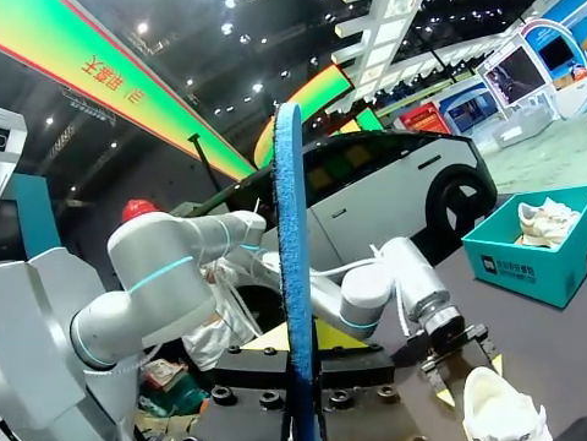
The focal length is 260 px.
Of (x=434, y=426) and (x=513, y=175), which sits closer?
(x=434, y=426)

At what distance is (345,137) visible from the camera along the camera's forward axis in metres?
2.749

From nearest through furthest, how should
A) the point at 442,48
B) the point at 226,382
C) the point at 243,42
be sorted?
the point at 226,382
the point at 243,42
the point at 442,48

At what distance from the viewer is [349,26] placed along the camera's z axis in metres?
4.954

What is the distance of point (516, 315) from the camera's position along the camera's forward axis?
38.2 cm

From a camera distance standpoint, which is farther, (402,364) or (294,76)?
(294,76)

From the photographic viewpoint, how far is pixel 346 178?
272.5cm

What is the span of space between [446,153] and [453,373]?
2.939m

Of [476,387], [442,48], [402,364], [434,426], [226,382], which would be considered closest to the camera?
[226,382]

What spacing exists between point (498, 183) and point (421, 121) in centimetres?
311.0

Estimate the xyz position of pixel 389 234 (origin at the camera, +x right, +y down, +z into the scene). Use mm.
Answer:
(1012, 144, 2605)

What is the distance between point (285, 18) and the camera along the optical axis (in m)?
4.464

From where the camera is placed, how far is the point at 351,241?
8.609 ft

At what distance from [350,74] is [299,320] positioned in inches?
305.88

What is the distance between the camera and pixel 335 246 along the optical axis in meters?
2.631

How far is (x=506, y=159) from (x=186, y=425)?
6554mm

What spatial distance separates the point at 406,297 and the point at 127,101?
20.570 ft

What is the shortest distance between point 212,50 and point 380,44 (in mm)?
4502

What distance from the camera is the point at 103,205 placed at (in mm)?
5717

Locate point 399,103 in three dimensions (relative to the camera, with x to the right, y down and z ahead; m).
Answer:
(2.916, -3.295, 6.295)

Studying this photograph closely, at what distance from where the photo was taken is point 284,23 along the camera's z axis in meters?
4.600

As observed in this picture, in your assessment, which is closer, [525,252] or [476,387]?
[476,387]

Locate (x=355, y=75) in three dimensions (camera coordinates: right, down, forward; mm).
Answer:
(1715, -4153, 6424)
